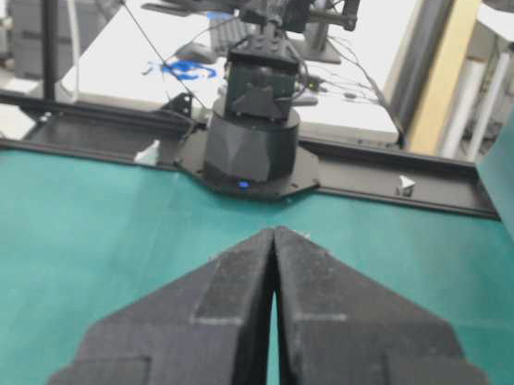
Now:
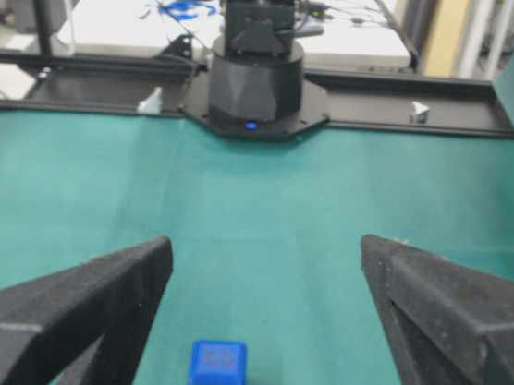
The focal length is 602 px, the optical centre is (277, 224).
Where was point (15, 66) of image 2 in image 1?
[16, 107]
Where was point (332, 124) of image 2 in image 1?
[321, 189]
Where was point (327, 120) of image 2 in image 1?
[317, 186]
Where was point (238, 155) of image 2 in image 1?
[228, 212]
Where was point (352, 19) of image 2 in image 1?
[345, 94]
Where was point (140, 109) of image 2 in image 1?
[136, 159]
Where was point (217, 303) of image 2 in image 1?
hidden
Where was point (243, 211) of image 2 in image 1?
hidden
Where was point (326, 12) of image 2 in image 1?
[321, 85]
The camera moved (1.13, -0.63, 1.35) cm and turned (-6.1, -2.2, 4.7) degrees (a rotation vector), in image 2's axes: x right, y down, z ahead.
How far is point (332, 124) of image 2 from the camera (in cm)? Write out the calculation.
In image 1: (321, 189)
Lens distortion: small
Corrected for the turn = (321, 189) rotated by (6.1, 2.2, -4.7) degrees = (339, 119)
Disparity in x = 339 - 332 = 7 px, too small to triangulate
Depth by eye ≈ 77.5 cm
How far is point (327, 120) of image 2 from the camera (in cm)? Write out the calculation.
In image 1: (317, 186)
Lens distortion: small
Corrected for the turn = (317, 186) rotated by (6.1, 2.2, -4.7) degrees = (335, 117)
Disparity in x = 335 - 327 = 8 px, too small to triangulate
Depth by eye ≈ 76.7 cm
